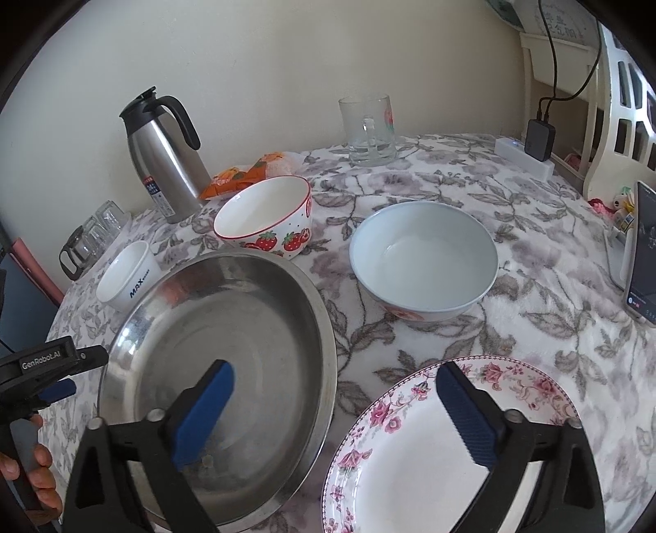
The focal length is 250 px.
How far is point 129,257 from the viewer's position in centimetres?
30.0

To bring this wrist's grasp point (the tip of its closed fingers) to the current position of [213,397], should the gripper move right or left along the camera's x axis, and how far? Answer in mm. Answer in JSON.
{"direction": "left", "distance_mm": 49}

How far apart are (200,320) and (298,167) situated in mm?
318

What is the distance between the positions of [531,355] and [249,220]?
0.334 meters

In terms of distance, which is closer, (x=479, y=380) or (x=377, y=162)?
(x=479, y=380)

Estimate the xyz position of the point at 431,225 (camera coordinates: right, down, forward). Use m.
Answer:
(0.087, -0.056, 0.206)

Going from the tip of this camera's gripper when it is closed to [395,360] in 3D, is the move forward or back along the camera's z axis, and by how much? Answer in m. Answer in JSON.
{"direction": "forward", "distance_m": 0.052}

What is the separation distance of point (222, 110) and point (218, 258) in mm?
430

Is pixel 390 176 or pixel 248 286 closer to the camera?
pixel 248 286

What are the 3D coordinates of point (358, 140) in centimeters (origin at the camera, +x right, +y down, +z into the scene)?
(3.9, -23.0, 33.9)

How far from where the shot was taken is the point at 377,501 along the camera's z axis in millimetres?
119

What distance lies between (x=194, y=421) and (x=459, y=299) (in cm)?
18.4

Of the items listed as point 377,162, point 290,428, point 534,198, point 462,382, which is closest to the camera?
point 462,382

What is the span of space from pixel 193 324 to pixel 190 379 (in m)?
0.055

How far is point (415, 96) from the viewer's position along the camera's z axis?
0.392 meters

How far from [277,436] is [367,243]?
15.8 cm

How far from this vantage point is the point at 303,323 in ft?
0.557

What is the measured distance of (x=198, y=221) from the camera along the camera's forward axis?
1.183 ft

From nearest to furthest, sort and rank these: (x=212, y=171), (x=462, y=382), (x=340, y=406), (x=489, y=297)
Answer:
(x=462, y=382), (x=340, y=406), (x=489, y=297), (x=212, y=171)

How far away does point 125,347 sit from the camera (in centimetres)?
18.4

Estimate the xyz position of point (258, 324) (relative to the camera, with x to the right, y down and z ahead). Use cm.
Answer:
(-5.9, 2.9, 19.4)

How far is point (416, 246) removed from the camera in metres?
0.209

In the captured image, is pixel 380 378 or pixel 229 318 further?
pixel 229 318

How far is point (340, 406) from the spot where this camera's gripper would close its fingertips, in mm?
62

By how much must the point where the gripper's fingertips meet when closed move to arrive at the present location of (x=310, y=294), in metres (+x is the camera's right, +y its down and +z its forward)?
(-0.015, -0.033, 0.032)

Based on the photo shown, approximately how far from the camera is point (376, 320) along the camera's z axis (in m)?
0.205

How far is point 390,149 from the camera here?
0.348 meters
